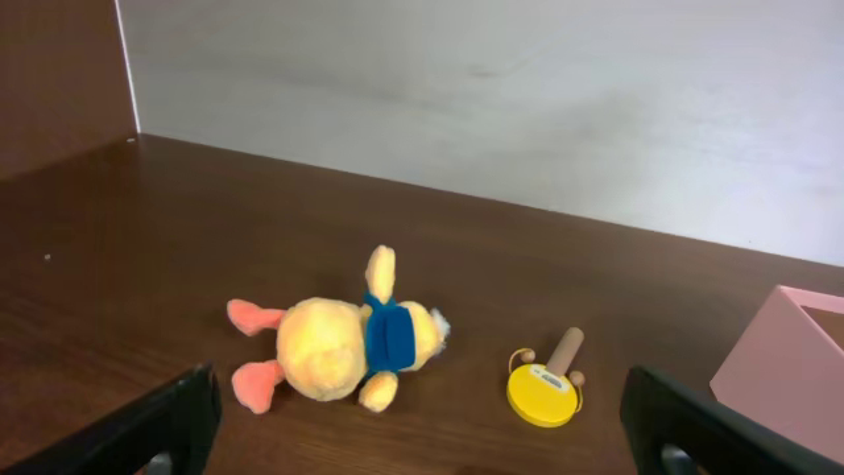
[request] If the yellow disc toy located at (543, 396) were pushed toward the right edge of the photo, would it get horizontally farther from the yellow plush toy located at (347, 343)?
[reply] yes
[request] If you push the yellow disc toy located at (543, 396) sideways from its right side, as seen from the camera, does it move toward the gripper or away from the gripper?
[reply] toward the gripper
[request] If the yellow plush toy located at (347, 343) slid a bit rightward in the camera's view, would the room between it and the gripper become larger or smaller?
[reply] smaller
